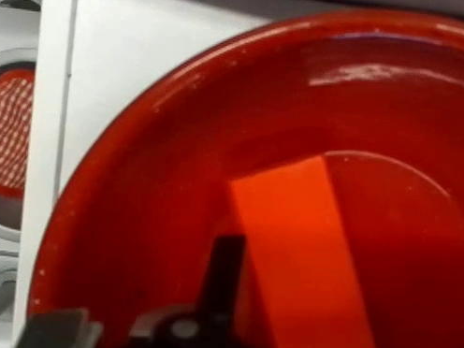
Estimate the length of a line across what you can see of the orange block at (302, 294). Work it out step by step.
Real span ≈ 2.9 cm
Edges: (260, 306), (358, 280)
Span in pixels = √((358 - 260)² + (306 - 280)²) = 101 px
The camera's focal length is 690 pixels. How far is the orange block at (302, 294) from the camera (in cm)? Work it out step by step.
Depth = focal length · real span / span in pixels = 690 · 2.9 / 101 = 19.8 cm
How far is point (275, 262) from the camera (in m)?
0.194
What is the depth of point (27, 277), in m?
0.208
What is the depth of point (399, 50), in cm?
16.6
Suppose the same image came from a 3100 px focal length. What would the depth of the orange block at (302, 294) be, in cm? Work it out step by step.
Depth = focal length · real span / span in pixels = 3100 · 2.9 / 101 = 89.0 cm
